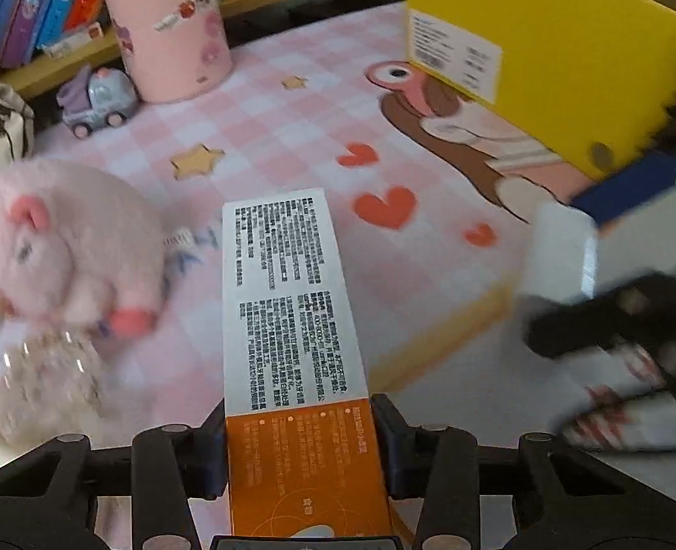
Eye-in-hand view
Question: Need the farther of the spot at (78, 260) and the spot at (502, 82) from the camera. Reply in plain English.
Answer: That's the spot at (502, 82).

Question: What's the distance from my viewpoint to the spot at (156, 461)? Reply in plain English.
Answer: Estimated at 0.08 m.

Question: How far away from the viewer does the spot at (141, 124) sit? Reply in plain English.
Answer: It's 0.33 m away.

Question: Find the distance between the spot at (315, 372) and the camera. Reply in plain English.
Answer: The depth is 0.12 m.

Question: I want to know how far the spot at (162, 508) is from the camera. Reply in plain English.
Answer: That's 0.07 m.

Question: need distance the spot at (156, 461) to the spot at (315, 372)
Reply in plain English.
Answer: approx 0.05 m

